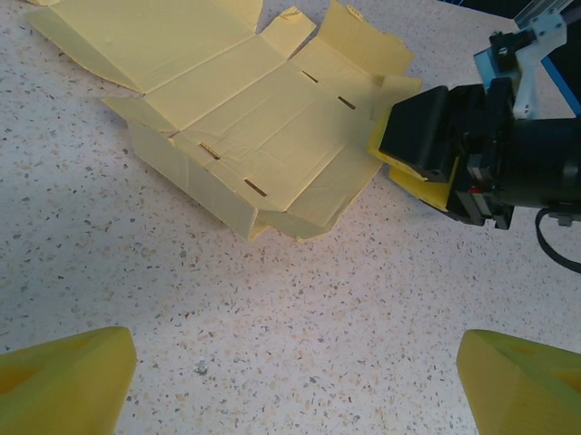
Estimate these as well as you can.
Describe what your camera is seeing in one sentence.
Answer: A partly unfolded yellowish cardboard box lies on a pale speckled surface, with a black and yellow robotic gripper at its right side and two yellow fingertips at the bottom corners of the view.
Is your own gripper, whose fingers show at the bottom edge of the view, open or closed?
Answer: Open, fingers wide apart
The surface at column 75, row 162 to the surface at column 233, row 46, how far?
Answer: 18.2 centimeters
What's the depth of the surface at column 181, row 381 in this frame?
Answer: 20.1 centimeters
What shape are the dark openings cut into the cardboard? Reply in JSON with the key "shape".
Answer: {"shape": "narrow slot"}
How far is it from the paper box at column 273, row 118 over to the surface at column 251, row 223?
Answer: 14.0 centimeters
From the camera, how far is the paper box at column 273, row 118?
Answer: 30.9 centimeters
